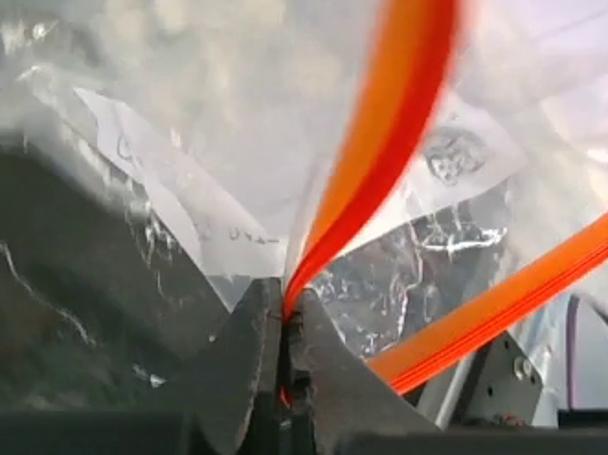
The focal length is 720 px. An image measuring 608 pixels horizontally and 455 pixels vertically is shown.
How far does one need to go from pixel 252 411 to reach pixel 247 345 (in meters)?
0.024

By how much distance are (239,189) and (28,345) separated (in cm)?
13.2

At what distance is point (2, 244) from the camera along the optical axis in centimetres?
28.7

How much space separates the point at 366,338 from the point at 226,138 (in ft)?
0.468

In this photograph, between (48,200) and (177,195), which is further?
(177,195)

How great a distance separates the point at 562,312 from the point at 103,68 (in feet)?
1.319

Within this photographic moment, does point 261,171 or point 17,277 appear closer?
point 17,277

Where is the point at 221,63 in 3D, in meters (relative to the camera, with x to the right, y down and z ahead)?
(-0.043, -0.085, 0.367)

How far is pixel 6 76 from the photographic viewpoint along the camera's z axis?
0.299 meters

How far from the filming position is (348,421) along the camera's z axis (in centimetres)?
8.0

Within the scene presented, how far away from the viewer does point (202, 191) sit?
35.9 centimetres

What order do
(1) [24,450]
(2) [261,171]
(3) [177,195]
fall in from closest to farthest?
(1) [24,450] → (3) [177,195] → (2) [261,171]

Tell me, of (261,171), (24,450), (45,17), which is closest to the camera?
(24,450)

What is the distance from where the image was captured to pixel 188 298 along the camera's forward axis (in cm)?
34.4

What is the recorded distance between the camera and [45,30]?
31.2 centimetres

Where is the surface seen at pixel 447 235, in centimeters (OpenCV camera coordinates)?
(9.4, 0.5, 47.4)

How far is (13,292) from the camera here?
0.287 meters

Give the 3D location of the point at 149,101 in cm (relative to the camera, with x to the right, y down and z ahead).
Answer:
(-7.5, -6.1, 34.4)

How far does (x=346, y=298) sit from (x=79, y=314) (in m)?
0.162

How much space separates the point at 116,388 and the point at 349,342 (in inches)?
5.72

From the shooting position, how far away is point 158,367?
1.073 ft

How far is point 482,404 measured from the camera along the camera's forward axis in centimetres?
47.6
